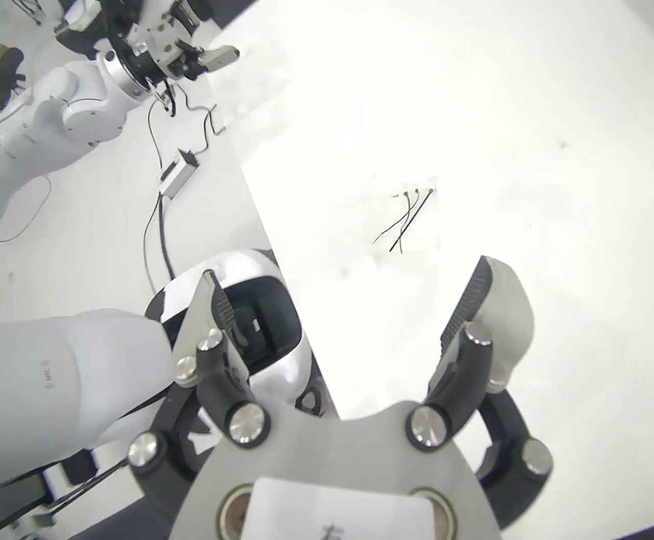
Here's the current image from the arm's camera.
I'd like the distance from the camera to the spot at pixel (235, 194). In millimeters, please. Leave out the unit.
1234
How far is the spot at pixel (267, 115) from me, looking through this camera in millimeters? Leave out the unit.
411
Report the depth value at the spot at pixel (165, 269). In millimeters, please. Leave out the unit.
1372
Is it the case that the spot at pixel (340, 267) lies farther from the camera than the spot at pixel (518, 340)?
yes
Can you tell how far the spot at pixel (422, 143) is from the camera in millimeters? Leave out the unit.
332
